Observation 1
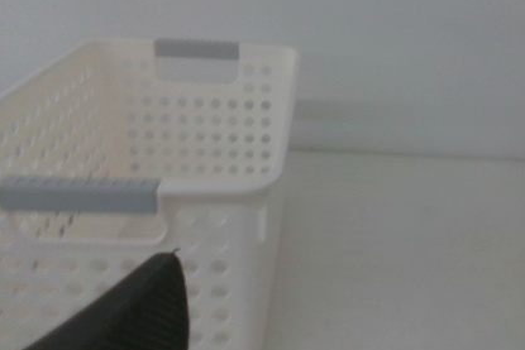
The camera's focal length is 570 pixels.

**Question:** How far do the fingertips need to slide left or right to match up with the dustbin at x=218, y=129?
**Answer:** Left 121 millimetres

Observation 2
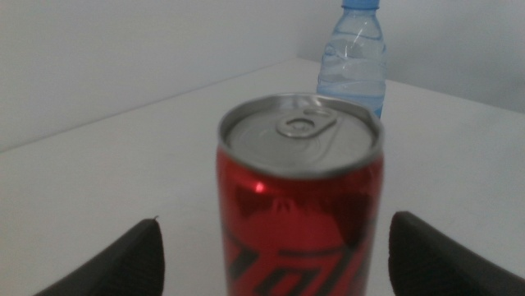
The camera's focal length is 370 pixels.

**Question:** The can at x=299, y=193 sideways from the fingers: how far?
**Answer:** Right 16 millimetres

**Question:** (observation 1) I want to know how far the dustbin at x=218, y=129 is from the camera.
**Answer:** Approximately 542 millimetres

